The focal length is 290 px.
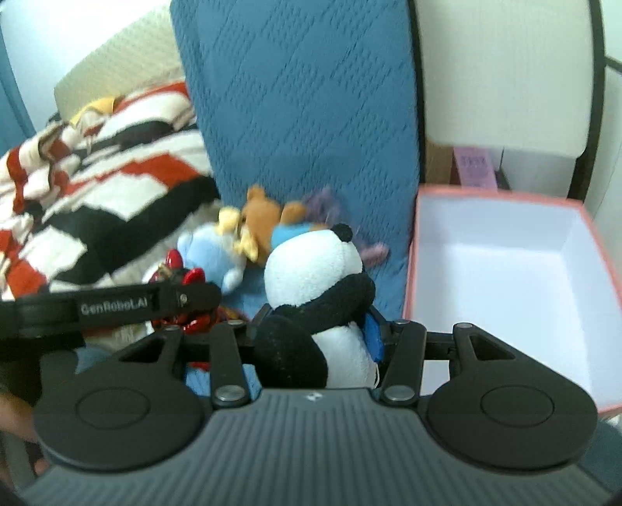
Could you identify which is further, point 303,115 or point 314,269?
point 303,115

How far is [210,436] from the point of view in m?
0.041

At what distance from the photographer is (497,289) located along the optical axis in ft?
1.201

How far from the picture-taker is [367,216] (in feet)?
1.439

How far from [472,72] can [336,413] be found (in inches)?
16.64

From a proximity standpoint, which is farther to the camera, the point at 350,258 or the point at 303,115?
the point at 303,115

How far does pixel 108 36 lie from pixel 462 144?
1655 mm

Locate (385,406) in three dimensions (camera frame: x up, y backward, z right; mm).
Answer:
(-36, -51, 16)

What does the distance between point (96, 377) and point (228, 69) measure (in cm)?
42.8

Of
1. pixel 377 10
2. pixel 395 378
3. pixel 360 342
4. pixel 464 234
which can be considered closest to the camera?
pixel 395 378

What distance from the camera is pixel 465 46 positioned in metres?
0.281

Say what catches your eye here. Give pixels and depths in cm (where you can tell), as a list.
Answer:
- open pink box (412,253)
- panda plush (319,296): 11.6 cm

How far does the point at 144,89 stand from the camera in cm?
97.5

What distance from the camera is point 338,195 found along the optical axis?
440mm

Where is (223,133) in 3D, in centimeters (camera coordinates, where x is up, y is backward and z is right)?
(16.9, -43.5, -14.4)

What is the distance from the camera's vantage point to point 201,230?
0.447 meters

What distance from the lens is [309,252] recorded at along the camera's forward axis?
0.123m

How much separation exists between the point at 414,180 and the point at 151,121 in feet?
2.488
